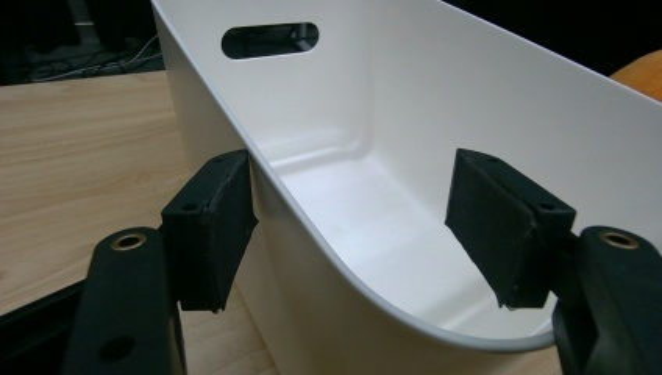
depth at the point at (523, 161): 22 centimetres
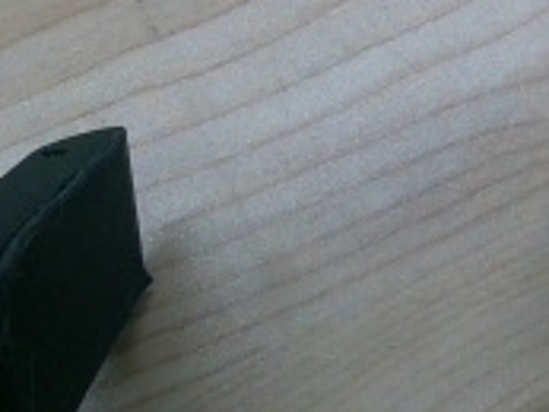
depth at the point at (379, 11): 12 centimetres
